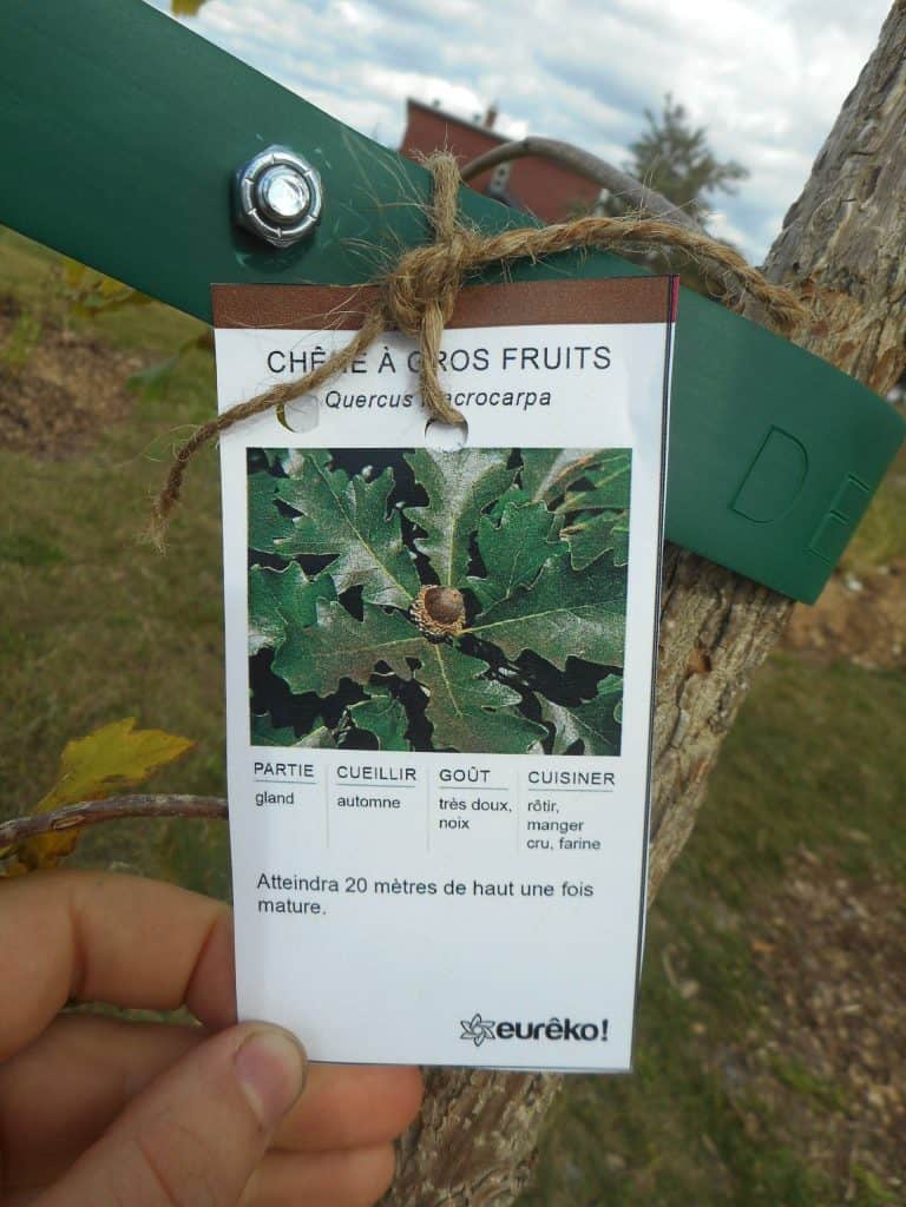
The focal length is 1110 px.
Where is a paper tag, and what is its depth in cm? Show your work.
Position in the image: (444, 670)
Edges: (438, 1062), (467, 290)
Span in pixels = sqrt((467 - 438)^2 + (1062 - 290)^2) = 773 px
True span: about 15.2 cm
Distance = focal length * true span / span in pixels = 1110 * 15.2 / 773 = 21.8 cm
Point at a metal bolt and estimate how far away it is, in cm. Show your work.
Position in the image: (278, 197)
Edges: (271, 147), (284, 246)
Span in pixels = sqrt((284 - 271)^2 + (246 - 147)^2) = 100 px
True span: about 1.8 cm
Distance = focal length * true span / span in pixels = 1110 * 1.8 / 100 = 20.0 cm
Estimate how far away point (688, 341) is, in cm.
21.3
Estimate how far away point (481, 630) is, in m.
0.215
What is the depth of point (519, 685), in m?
0.218
